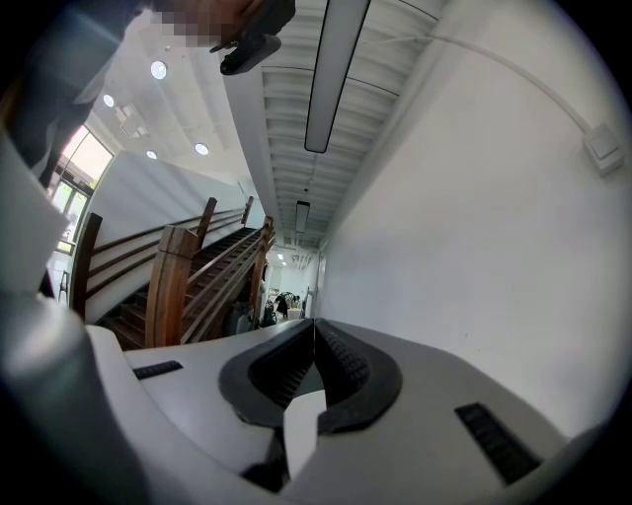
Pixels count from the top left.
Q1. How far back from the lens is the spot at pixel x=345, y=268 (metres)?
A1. The spot at pixel x=345, y=268 sits about 1.727 m away.

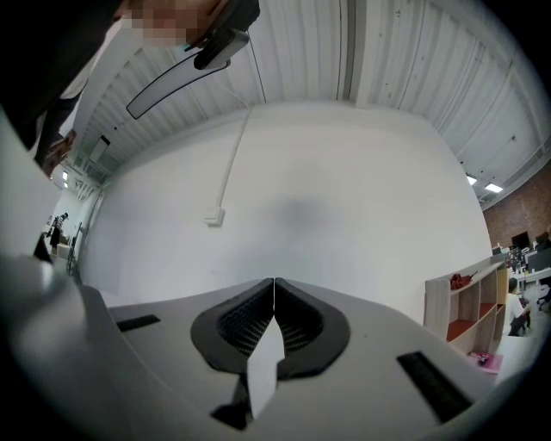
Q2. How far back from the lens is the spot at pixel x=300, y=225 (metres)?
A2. The spot at pixel x=300, y=225 sits about 0.538 m away.

